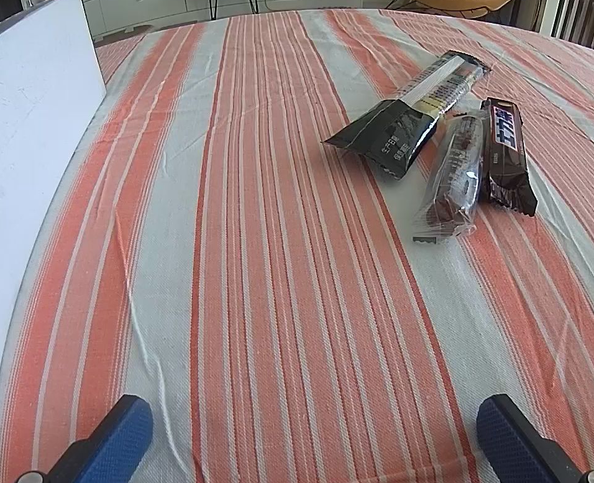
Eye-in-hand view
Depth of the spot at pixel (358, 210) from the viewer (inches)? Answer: 6.6 in.
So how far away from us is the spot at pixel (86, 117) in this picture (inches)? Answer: 9.5 in.
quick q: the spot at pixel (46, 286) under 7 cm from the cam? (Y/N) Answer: N.
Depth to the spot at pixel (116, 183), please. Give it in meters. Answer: 0.192 m.
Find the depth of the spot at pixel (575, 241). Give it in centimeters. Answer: 15.3 cm.
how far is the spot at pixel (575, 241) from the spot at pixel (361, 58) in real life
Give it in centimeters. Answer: 22.7 cm.
